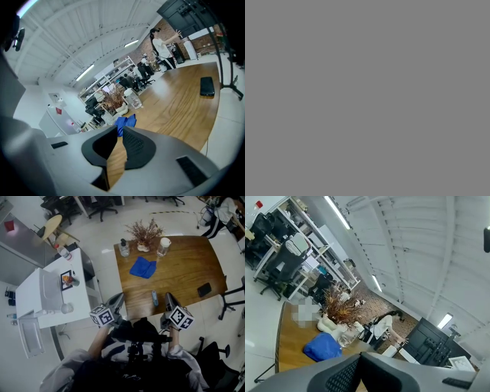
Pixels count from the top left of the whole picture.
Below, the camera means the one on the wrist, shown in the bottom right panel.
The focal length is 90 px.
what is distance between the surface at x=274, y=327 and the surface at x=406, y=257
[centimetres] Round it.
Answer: about 321 centimetres
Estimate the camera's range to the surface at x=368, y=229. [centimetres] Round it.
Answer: about 265 centimetres
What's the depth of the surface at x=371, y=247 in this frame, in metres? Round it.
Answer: about 3.28 metres
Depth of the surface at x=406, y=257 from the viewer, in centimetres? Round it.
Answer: about 252 centimetres
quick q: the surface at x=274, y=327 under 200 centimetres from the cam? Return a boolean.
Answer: true
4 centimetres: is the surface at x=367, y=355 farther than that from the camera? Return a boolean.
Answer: true
